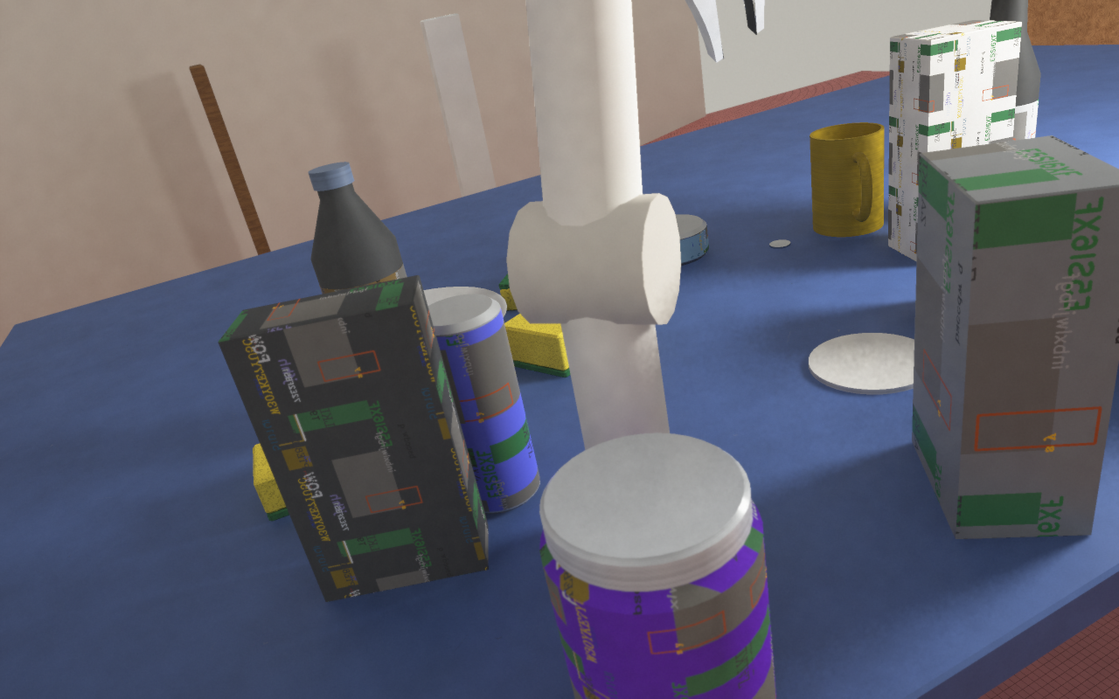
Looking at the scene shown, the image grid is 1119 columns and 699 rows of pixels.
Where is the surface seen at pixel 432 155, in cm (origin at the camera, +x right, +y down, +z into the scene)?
(-64.0, -97.9, 382.3)

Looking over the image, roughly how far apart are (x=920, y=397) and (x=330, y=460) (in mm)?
336

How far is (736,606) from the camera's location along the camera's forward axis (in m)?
0.265

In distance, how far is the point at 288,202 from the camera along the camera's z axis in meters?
3.297

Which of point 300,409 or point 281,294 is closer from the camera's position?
point 300,409

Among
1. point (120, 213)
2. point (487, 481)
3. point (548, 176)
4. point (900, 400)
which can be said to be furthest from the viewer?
point (120, 213)

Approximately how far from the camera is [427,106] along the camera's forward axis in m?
3.754

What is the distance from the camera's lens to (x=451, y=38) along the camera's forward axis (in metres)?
2.275

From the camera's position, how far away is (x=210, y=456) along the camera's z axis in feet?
2.045

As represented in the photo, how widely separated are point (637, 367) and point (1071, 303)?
19.0 cm

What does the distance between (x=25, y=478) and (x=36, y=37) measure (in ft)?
8.411

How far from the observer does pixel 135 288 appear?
2897mm

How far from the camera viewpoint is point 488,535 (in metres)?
0.466

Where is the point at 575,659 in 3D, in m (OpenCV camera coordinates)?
(0.006, 0.118, 0.289)

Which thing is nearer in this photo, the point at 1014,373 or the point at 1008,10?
the point at 1014,373

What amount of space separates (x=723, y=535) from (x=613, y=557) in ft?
0.125

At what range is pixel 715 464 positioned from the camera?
0.290 meters

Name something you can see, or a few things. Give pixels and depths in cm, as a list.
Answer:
- can (487,399): 44.7 cm
- box (945,105): 64.5 cm
